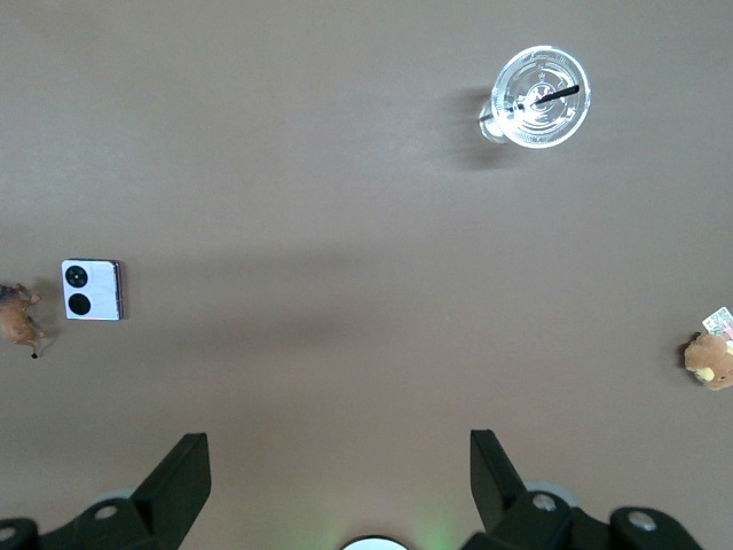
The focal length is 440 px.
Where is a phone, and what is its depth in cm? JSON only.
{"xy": [91, 290], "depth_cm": 61.5}
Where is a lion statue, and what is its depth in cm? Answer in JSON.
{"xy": [17, 320], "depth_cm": 61.2}
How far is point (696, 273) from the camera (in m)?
0.607
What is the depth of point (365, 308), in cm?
62.8
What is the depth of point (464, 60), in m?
0.559
